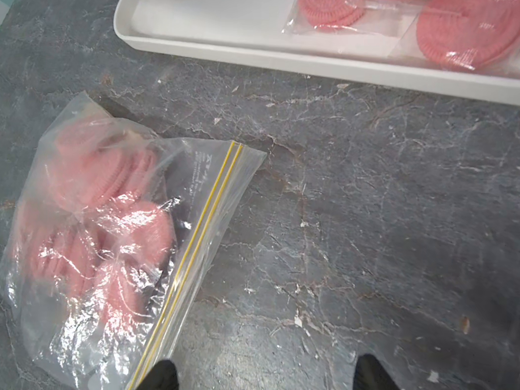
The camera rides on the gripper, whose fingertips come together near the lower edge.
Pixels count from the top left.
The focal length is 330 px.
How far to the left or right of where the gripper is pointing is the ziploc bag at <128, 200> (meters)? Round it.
Left 0.09 meters.

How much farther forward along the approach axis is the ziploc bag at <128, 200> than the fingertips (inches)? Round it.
Approximately 5 inches.

